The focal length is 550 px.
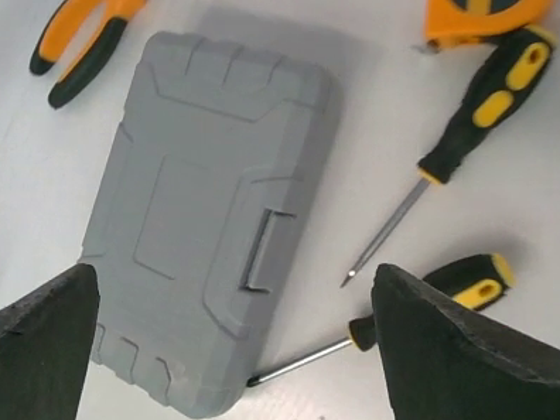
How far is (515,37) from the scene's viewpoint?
0.857 ft

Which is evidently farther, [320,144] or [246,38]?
[246,38]

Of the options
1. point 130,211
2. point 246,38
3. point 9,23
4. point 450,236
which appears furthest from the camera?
point 9,23

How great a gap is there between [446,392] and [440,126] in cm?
21.5

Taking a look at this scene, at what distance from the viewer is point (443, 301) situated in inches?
4.56

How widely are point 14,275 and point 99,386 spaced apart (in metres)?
0.113

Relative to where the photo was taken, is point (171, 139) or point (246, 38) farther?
point (246, 38)

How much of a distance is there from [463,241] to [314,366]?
0.106 meters

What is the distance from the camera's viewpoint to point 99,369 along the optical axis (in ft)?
1.208

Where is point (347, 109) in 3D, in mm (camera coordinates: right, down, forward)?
(37, -56, 314)

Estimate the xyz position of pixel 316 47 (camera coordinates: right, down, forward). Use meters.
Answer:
(0.021, -0.095, 0.324)

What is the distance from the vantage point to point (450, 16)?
276 millimetres

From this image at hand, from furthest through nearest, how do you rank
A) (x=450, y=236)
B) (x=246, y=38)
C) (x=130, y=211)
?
(x=246, y=38) > (x=130, y=211) > (x=450, y=236)

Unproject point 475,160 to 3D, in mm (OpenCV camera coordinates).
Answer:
(98, -25, 286)

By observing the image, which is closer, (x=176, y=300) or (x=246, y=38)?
(x=176, y=300)

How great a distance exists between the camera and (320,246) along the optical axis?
0.313 m

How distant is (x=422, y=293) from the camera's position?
0.120 metres

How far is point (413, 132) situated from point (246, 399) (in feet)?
0.588

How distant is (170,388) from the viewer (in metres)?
0.290

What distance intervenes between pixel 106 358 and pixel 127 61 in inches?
7.91

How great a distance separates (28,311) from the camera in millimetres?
102

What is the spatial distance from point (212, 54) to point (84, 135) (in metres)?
0.144

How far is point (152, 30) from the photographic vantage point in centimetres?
37.2
